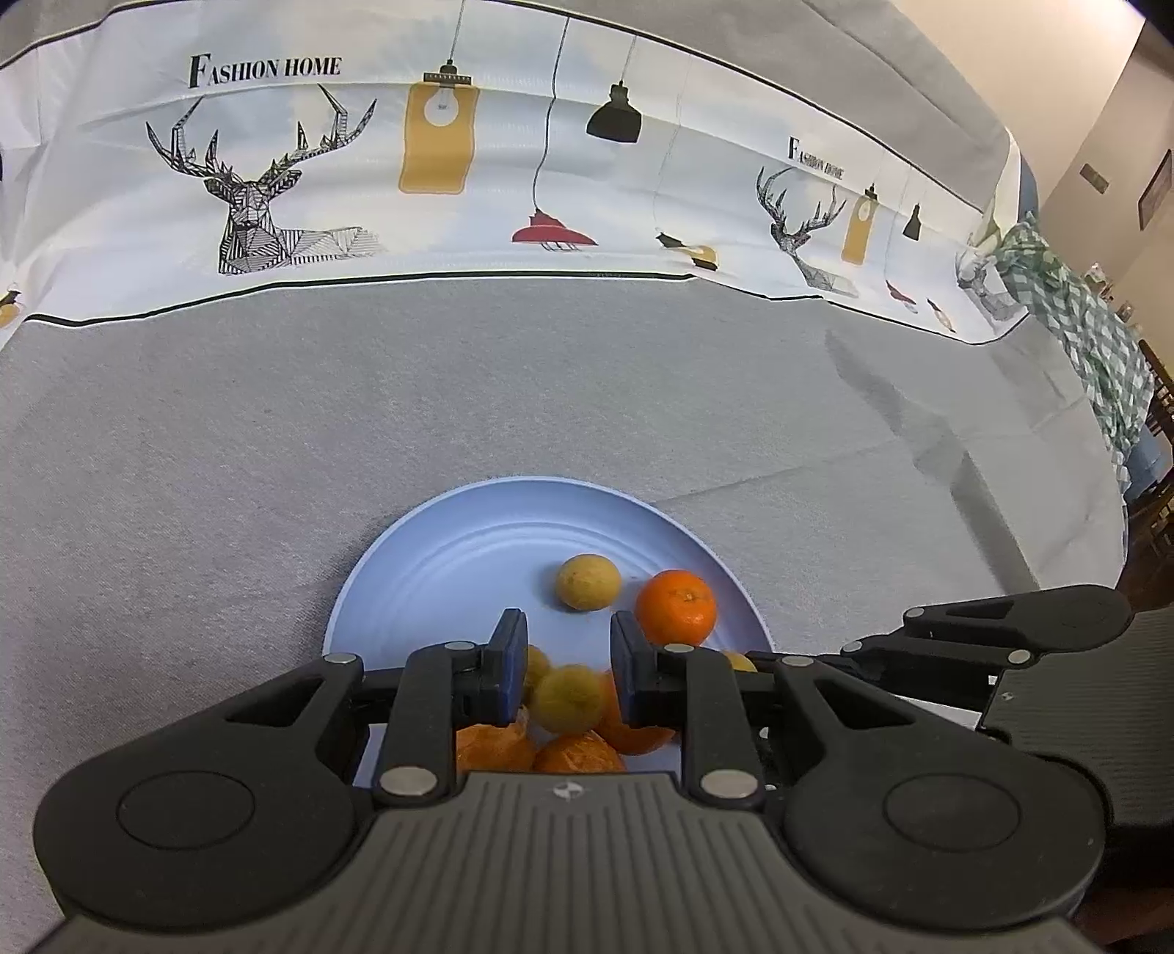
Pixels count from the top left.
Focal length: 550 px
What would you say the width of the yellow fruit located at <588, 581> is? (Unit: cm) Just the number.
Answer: 2.9
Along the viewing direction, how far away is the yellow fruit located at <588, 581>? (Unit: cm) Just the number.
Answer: 23.7
